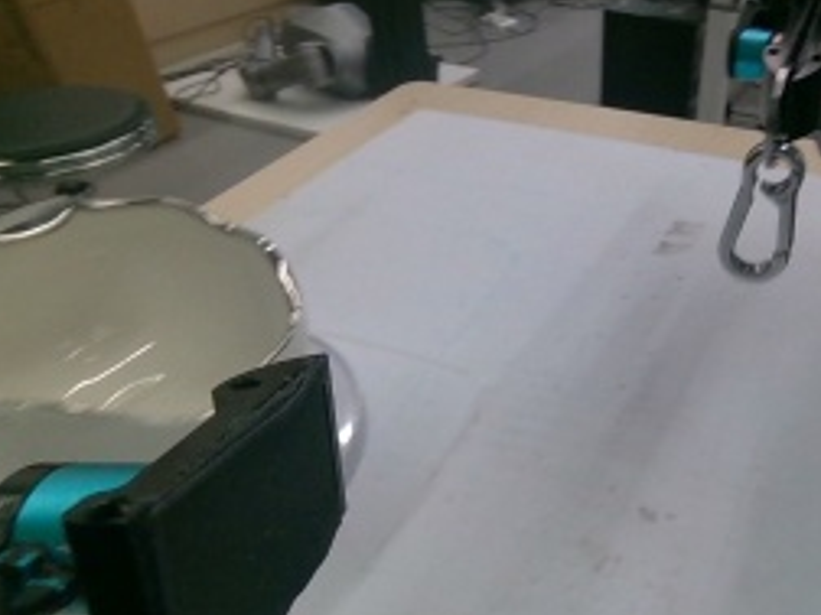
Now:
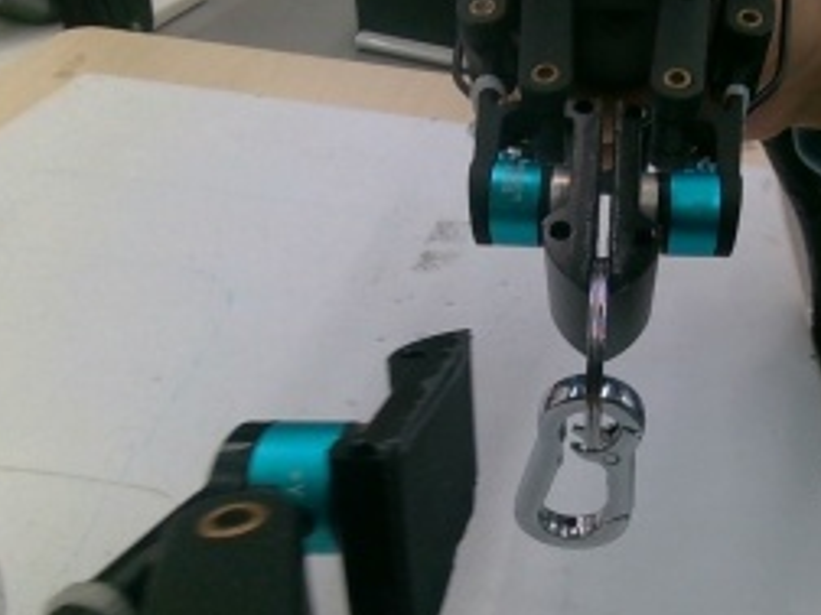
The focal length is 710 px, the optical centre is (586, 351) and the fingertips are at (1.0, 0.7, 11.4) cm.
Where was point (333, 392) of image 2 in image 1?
[587, 326]
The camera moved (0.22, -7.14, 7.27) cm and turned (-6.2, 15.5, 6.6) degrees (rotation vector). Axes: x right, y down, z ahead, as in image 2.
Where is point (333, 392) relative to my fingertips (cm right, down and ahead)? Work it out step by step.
In image 1: (587, 326)
Lens distortion: small
Corrected for the turn = (587, 326) rotated by (6.2, -15.5, -6.6) degrees = (382, 257)
Shift in y = 257 - 392 = -135 px
Pixels from centre = 257 - 351 = -94 px
Depth = (focal length · move down - pixels from centre · move ahead) / shift = (710 · (-7.14) - (-94) · 7.27) / (-135) = (-5069.4 - (-683.38)) / (-135) = -4386.02 / (-135) = 32.5 cm
Right of the camera = (x - centre x) · depth / focal length = (333 - 586) · 32.5 / 710 = -11.6 cm
Down from the camera = (y - centre y) · depth / focal length = (392 - 351) · 32.5 / 710 = 1.9 cm
Offset = (right, down, depth) - fingertips = (-11.6, 1.9, 32.5) - (1.0, 0.7, 11.4) = (-12.6, 1.2, 21.1) cm
Between the fingers? no
